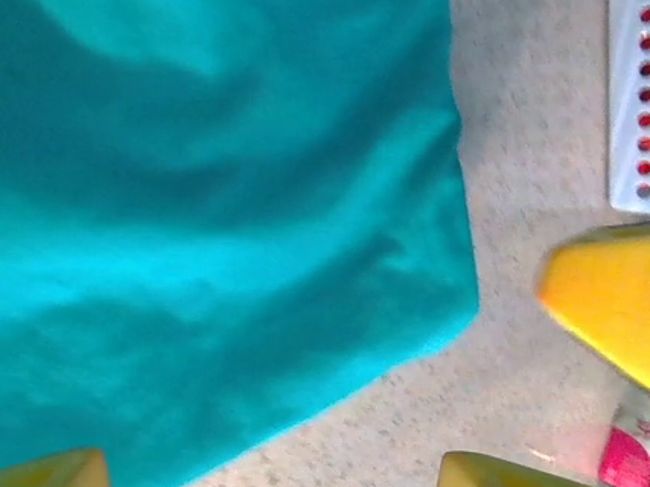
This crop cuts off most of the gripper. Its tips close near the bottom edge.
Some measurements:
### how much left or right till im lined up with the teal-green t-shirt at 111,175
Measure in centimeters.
Maybe 4.1 cm left.

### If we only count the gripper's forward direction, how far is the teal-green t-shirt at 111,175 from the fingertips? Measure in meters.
It's 0.075 m.

